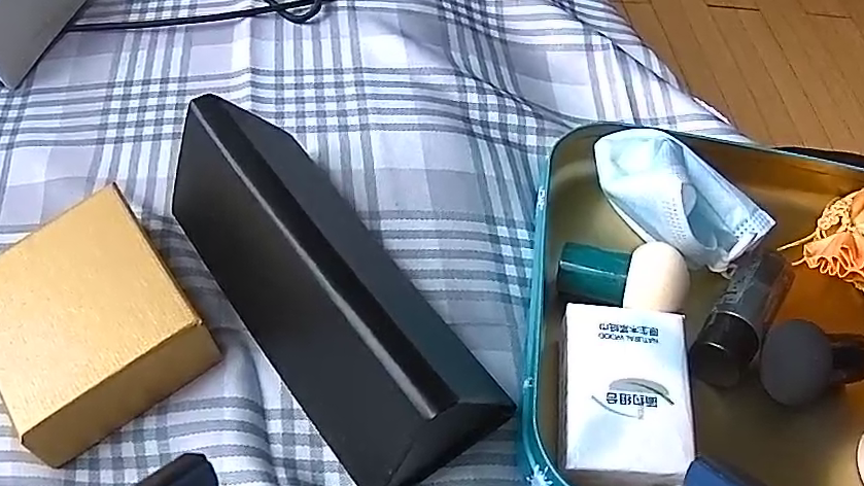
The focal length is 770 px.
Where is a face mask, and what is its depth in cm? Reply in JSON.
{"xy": [657, 184], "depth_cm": 31.3}
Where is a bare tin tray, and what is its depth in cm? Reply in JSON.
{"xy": [800, 453], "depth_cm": 31.2}
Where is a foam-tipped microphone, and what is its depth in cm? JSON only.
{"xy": [800, 366], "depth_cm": 30.4}
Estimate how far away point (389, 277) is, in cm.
29.3
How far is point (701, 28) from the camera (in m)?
1.063
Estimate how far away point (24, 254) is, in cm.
28.4
